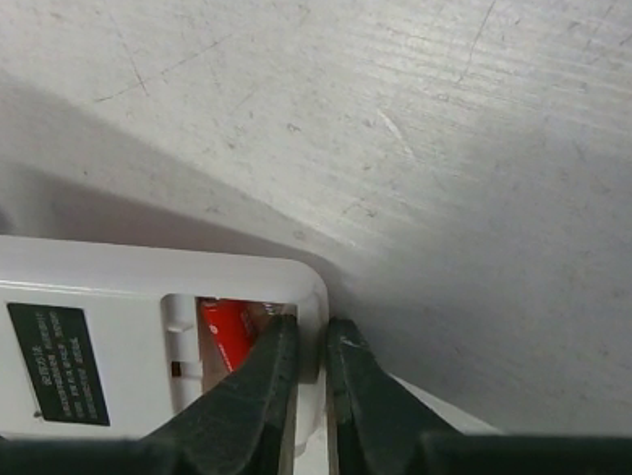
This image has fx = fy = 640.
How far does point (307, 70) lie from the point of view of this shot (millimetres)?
approx. 122 mm
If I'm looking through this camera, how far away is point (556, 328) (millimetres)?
approx. 118 mm
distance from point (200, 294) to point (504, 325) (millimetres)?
approx. 62 mm
